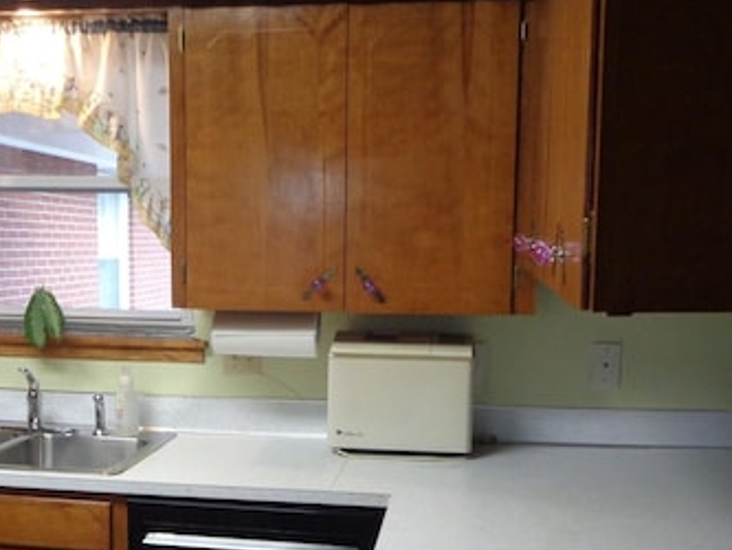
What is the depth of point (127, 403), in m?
2.74
